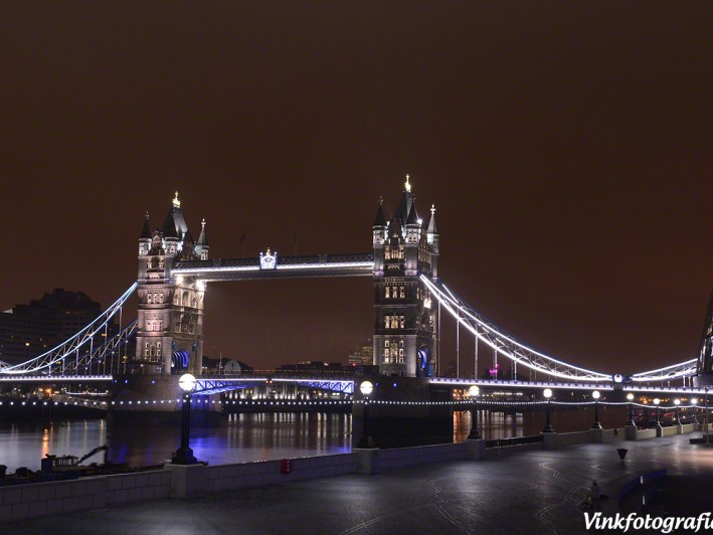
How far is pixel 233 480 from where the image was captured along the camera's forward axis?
2951 cm

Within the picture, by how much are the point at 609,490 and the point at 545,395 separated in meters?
23.9

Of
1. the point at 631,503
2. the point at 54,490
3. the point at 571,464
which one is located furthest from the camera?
the point at 571,464

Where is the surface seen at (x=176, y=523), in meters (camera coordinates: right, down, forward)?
(-4.73, 6.73, 23.31)

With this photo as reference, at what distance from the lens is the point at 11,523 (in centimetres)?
2251

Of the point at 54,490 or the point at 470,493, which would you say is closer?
the point at 54,490

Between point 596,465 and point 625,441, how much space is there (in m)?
20.3

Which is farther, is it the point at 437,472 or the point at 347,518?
the point at 437,472

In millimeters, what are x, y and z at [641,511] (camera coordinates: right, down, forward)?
(8442, 7234, 26126)

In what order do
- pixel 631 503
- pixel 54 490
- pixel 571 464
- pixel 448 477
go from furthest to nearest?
pixel 571 464 > pixel 448 477 > pixel 631 503 > pixel 54 490

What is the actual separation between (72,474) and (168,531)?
40.8 ft

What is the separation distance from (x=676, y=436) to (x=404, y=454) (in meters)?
40.4

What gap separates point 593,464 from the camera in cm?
4204

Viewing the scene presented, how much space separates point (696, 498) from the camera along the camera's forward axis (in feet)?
104

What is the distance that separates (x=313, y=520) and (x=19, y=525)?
7578 mm

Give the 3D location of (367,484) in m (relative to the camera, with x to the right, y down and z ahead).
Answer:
(0.40, 7.89, 32.22)

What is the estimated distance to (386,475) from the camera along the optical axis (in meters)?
35.1

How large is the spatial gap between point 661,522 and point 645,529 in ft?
3.24

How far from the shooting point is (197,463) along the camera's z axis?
28476 millimetres

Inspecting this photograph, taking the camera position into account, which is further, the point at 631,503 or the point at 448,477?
the point at 448,477

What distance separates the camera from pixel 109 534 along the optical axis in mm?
21659

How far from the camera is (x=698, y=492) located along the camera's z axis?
109ft

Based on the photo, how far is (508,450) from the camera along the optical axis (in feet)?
156
